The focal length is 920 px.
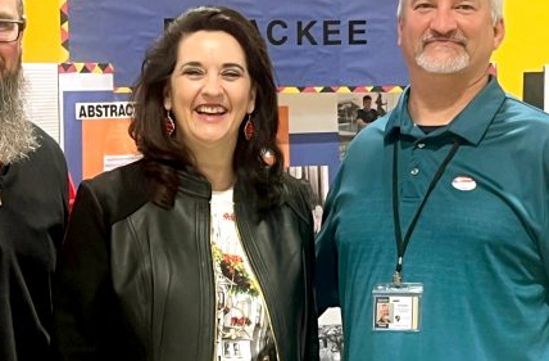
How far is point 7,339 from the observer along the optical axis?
1760 millimetres

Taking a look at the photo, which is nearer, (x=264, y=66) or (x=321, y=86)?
(x=264, y=66)

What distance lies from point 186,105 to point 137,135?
0.13 metres

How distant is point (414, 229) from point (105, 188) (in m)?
0.60

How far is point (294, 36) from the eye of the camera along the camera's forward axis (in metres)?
2.91

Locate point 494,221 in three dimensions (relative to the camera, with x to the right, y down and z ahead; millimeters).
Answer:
(419, 78, 1749)

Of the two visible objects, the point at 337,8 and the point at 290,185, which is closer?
the point at 290,185

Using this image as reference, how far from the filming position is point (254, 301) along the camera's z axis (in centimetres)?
171

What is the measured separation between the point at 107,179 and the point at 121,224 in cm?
10

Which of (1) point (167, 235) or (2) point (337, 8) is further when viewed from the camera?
(2) point (337, 8)

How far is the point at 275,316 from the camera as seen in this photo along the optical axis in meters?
1.71

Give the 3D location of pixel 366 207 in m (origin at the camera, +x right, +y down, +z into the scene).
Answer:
(0.19, 0.05, 1.87)

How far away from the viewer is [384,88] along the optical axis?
9.50ft

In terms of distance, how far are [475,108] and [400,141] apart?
0.55ft

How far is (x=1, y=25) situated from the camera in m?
1.78

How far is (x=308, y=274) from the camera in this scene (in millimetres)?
1842

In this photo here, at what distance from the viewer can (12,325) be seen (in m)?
1.77

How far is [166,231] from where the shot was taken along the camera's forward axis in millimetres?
1705

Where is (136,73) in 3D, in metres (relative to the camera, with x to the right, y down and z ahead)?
(-0.44, -0.34, 2.93)

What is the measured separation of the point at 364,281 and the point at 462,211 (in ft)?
0.78

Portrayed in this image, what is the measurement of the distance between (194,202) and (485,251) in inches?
22.1
